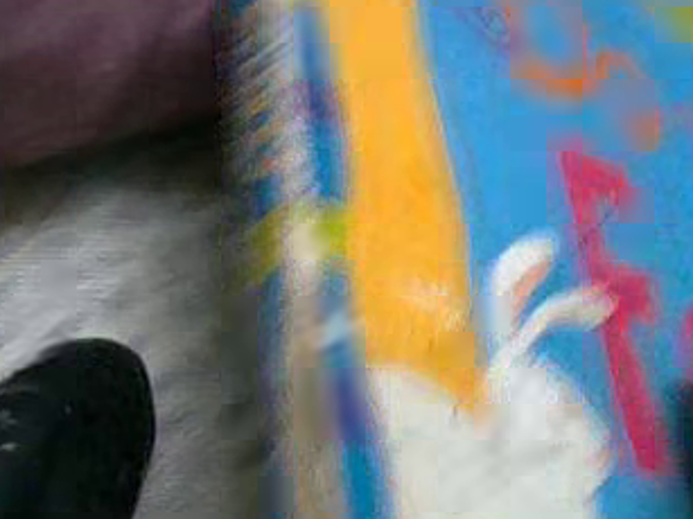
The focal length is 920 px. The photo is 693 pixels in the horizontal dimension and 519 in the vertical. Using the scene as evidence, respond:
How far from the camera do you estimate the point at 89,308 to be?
105mm

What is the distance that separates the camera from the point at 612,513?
9.1cm

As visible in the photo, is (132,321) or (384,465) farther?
(132,321)

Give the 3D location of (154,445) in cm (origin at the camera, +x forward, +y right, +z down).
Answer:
(10.0, -2.1, 2.1)

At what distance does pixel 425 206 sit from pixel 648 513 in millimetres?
40

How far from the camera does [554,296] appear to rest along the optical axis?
104mm

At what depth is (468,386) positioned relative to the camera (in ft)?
0.290

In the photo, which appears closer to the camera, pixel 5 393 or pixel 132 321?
pixel 5 393

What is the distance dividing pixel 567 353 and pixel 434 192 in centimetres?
2.3

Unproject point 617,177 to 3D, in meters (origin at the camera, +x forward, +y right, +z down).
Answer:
(0.123, 0.036, -0.011)

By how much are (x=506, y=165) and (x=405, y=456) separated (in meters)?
0.044

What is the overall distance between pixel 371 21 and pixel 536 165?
2.7 centimetres

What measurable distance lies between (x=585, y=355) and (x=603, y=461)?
13mm

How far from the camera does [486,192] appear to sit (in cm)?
10.5

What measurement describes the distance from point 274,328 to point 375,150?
0.080 ft

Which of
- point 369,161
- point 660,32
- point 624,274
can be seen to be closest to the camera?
point 369,161

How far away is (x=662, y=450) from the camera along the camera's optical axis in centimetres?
10.1

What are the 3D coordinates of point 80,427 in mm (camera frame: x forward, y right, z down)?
(83, -24, 15)

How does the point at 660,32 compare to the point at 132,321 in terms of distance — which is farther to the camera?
the point at 660,32

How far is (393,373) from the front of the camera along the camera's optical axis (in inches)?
3.25

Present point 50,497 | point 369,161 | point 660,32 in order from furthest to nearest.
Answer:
point 660,32 > point 369,161 > point 50,497

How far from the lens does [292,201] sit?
0.276 feet

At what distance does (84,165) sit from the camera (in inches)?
4.53
